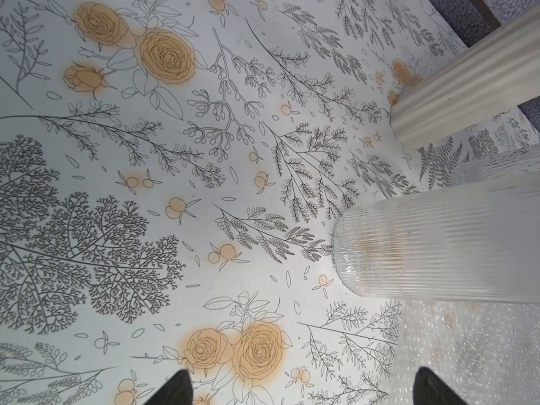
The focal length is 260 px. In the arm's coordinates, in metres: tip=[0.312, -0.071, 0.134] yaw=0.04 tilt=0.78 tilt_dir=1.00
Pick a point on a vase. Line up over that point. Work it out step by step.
Vase: pixel (447, 250)
Where the gripper would land: (223, 325)
Offset right in the picture ≈ 0.115 m
Offset up in the picture ≈ 0.049 m
Picture right, in the arm's axes = (cos(yaw), sin(yaw)) = (cos(0.04), sin(0.04)) = (0.999, 0.040)
Picture up, in the arm's axes = (-sin(yaw), cos(yaw)) = (-0.040, 0.999)
Move = offset right × picture right + offset up × picture up = 0.115 × (0.999, 0.040) + 0.049 × (-0.040, 0.999) = (0.113, 0.054) m
Target = tip + move = (0.312, -0.071) + (0.113, 0.054) = (0.425, -0.017) m
Distance to move = √(0.113² + 0.054²) = 0.125 m
Lined up before moving (within 0.02 m)? 0.125 ≥ 0.02, so no
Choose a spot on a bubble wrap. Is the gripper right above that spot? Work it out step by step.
Bubble wrap: pixel (507, 384)
Where the gripper would land: (223, 325)
Offset right in the picture ≈ 0.384 m
Offset up in the picture ≈ -0.105 m
Picture right, in the arm's axes = (cos(yaw), sin(yaw)) = (cos(0.04), sin(0.04)) = (0.999, 0.040)
Picture up, in the arm's axes = (-sin(yaw), cos(yaw)) = (-0.040, 0.999)
Move = offset right × picture right + offset up × picture up = 0.384 × (0.999, 0.040) + (-0.105) × (-0.040, 0.999) = (0.388, -0.090) m
Target = tip + move = (0.312, -0.071) + (0.388, -0.090) = (0.700, -0.161) m
Distance to move = √(0.388² + (-0.090)²) = 0.398 m
Lined up (within 0.02 m)? 0.398 ≥ 0.02, so no
